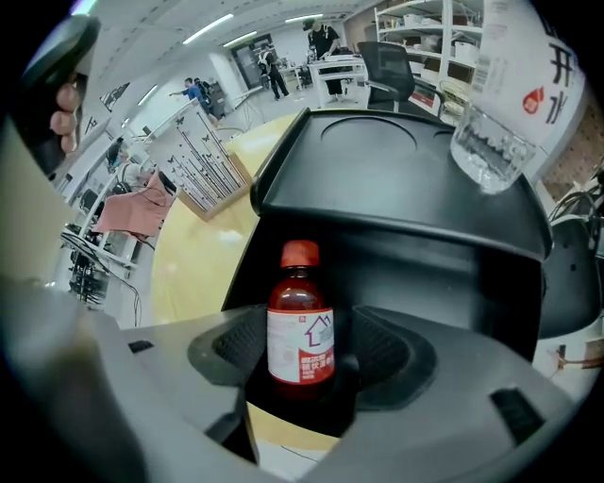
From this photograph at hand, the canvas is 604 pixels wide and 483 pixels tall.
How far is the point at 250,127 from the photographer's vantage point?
217.4 cm

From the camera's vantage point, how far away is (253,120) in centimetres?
232.2

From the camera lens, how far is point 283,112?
83.97 inches

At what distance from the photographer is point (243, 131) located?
7.107ft
